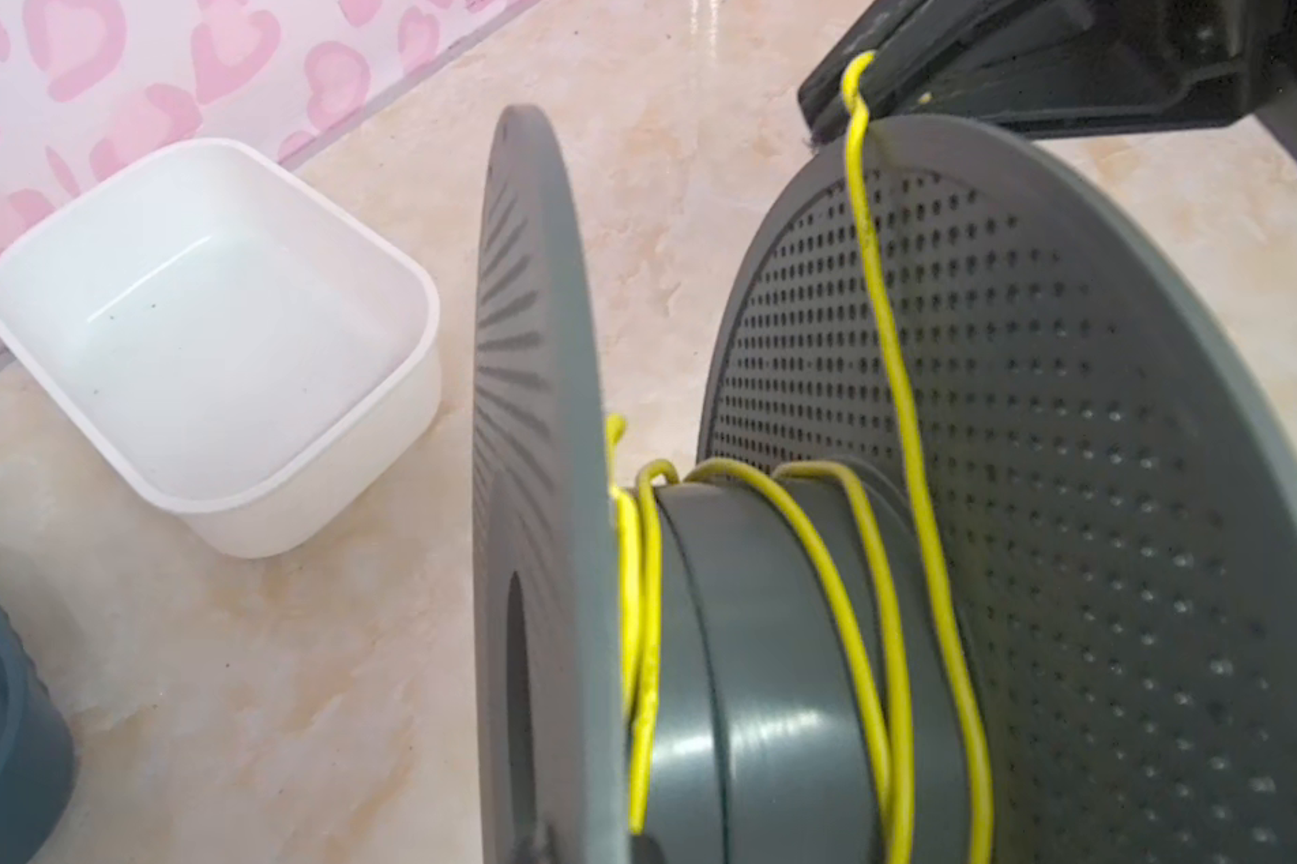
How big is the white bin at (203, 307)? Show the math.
Real size: about 17.9 cm
Opposite edges: (99, 450), (349, 215)
Apparent size = sqrt((349 - 99)^2 + (450 - 215)^2) = 343 px
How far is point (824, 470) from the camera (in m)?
0.147
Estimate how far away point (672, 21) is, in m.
0.694
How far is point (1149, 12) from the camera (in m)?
0.169
